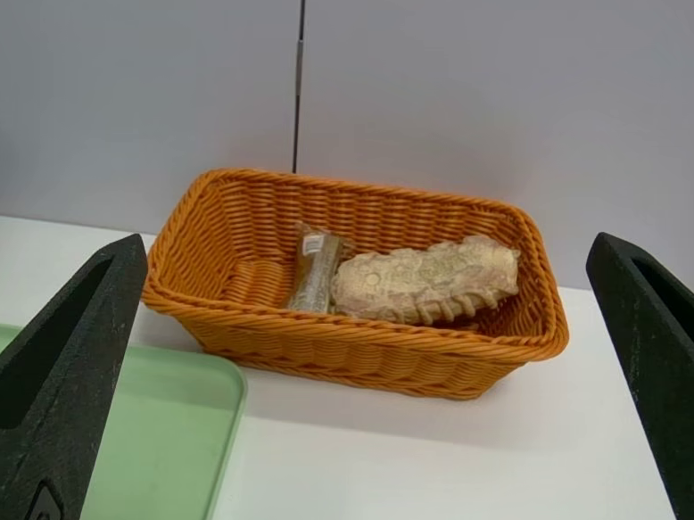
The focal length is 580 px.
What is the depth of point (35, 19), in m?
0.473
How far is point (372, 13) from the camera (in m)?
0.437
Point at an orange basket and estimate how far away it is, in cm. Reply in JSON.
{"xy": [221, 259], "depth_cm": 51.9}
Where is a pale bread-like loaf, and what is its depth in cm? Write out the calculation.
Location: (407, 285)
Endpoints: (333, 299), (517, 269)
Size in the image = sqrt((517 - 333)^2 + (299 - 269)^2) = 186 px
Real size: about 14.2 cm
Depth = focal length * real size / size in the image = 580 * 14.2 / 186 = 44.3 cm
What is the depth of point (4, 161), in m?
0.564
